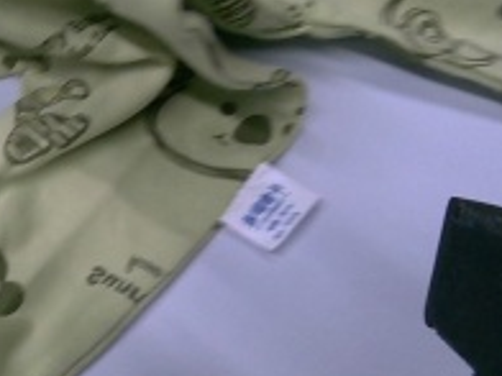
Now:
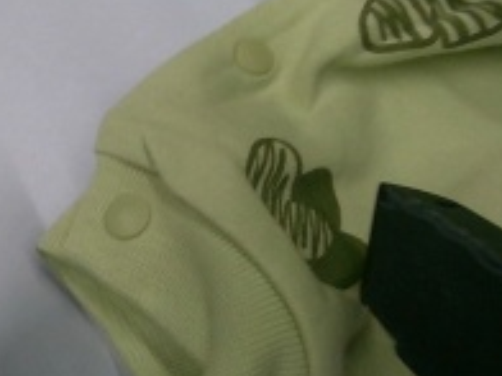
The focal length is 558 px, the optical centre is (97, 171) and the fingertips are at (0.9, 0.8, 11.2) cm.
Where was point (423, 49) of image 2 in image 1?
[48, 154]
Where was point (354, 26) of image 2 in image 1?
[1, 154]
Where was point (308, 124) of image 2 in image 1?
out of view
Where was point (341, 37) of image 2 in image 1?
out of view
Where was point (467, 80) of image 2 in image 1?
[91, 161]
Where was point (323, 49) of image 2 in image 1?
out of view
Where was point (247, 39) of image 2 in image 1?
out of view
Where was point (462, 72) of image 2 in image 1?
[88, 157]
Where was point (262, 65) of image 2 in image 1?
out of view
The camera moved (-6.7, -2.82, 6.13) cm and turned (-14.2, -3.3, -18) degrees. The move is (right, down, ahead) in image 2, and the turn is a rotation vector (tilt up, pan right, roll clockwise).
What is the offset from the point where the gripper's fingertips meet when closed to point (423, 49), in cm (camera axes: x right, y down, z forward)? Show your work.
Match in image 1: (48, 154)
Lens distortion: small
With the camera's turn undone = (48, 154) rotated by (14.2, 3.3, 18) degrees = (109, 4)
Shift in x = 109 - 423 = -314 px
Pixels from centre = 109 - 97 = 12 px
Depth = (focal length * move right - pixels from centre * move ahead) / shift = (558 * (-6.7) - 12 * 6.13) / (-314) = (-3738.6 - 73.56) / (-314) = -3812.16 / (-314) = 12.1 cm
Right of the camera = (x - centre x) * depth / focal length = (423 - 97) * 12.1 / 558 = 7.1 cm
Down from the camera = (y - centre y) * depth / focal length = (49 - 171) * 12.1 / 558 = -2.6 cm
From the fingertips = (right, down, depth) - fingertips = (7.1, -2.6, 12.1) - (0.9, 0.8, 11.2) = (6.2, -3.4, 0.9) cm
Is that point where the fingertips would close? no
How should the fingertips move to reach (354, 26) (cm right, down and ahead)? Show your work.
Match in image 1: (1, 154)
Lens distortion: small
With the camera's turn undone = (1, 154) rotated by (14.2, 3.3, 18) degrees = (62, -11)
Shift in x = 62 - 354 = -292 px
Pixels from centre = 62 - 97 = -35 px
Depth = (focal length * move right - pixels from centre * move ahead) / shift = (558 * (-6.7) - (-35) * 6.13) / (-292) = (-3738.6 - (-214.55)) / (-292) = -3524.05 / (-292) = 12.1 cm
Right of the camera = (x - centre x) * depth / focal length = (354 - 97) * 12.1 / 558 = 5.6 cm
Down from the camera = (y - centre y) * depth / focal length = (26 - 171) * 12.1 / 558 = -3.1 cm
From the fingertips = (right, down, depth) - fingertips = (5.6, -3.1, 12.1) - (0.9, 0.8, 11.2) = (4.7, -3.9, 0.9) cm
Is that point where the fingertips would close? no
